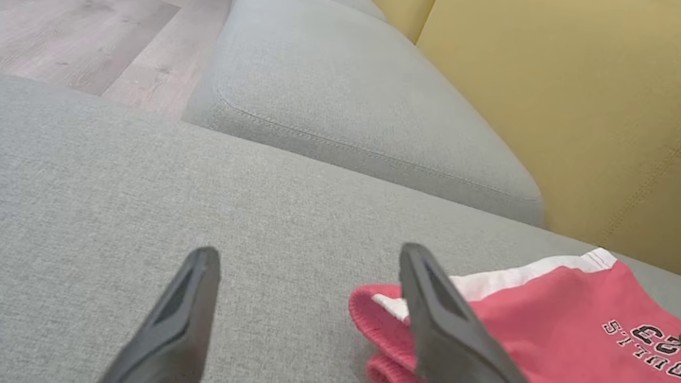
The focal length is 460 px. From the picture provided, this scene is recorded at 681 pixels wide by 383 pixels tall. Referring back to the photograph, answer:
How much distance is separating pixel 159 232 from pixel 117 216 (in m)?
0.028

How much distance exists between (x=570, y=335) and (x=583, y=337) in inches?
0.56

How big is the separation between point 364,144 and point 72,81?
0.949 m

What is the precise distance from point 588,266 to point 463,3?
1.124 metres

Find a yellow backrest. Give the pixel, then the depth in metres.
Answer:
(599, 96), 0.766 metres

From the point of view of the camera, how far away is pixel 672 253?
0.706 metres

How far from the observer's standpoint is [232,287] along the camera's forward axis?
0.250 meters

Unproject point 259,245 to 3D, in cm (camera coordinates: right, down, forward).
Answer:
(-5.2, 3.4, 29.0)

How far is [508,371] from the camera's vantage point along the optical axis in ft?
0.236

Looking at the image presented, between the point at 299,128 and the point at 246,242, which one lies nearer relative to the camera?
the point at 246,242

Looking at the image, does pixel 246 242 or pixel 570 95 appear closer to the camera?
pixel 246 242

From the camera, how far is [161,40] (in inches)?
67.30

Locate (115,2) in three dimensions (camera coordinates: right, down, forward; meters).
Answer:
(-0.945, -0.797, 1.910)

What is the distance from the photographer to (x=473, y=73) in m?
1.176

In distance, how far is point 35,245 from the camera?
227mm

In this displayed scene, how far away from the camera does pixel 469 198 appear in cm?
67.4

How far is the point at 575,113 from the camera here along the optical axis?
2.639ft

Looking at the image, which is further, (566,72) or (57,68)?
(57,68)
